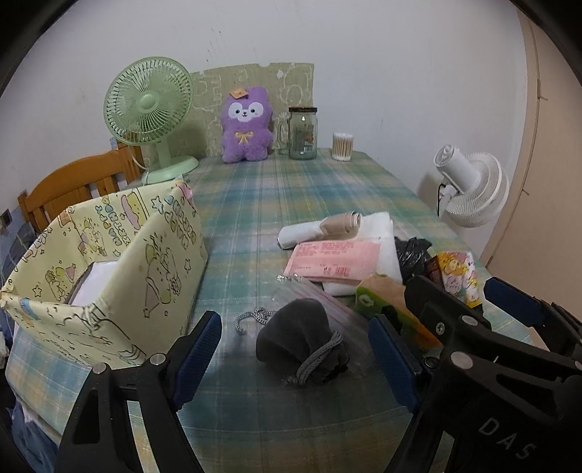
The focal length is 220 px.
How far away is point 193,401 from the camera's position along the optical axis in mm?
126

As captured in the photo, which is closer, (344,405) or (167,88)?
(344,405)

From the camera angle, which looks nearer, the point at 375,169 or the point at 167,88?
the point at 167,88

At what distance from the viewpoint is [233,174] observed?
469mm

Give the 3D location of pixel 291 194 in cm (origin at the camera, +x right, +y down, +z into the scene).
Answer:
(-0.4, -10.4, 37.7)

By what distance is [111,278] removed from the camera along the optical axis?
86 millimetres

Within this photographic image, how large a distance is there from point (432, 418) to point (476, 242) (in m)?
1.339

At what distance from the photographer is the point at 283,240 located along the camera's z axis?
0.822 ft

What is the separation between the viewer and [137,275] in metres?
0.106

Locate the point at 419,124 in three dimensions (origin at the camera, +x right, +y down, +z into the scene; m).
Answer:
(0.438, -0.449, 0.587)

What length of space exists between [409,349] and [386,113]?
738 mm

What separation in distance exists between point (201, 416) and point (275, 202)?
12.17 inches

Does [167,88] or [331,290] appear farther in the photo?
[167,88]

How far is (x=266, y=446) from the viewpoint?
0.344 ft

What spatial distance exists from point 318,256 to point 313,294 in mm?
43

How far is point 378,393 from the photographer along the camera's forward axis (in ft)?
0.434

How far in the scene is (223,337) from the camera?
0.171 meters

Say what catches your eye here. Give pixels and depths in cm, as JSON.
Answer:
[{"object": "yellow fabric bin", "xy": [109, 255], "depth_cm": 21.3}, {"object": "dark drawstring pouch", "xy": [300, 342], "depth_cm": 13.0}, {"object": "bench", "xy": [276, 204], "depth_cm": 34.8}]
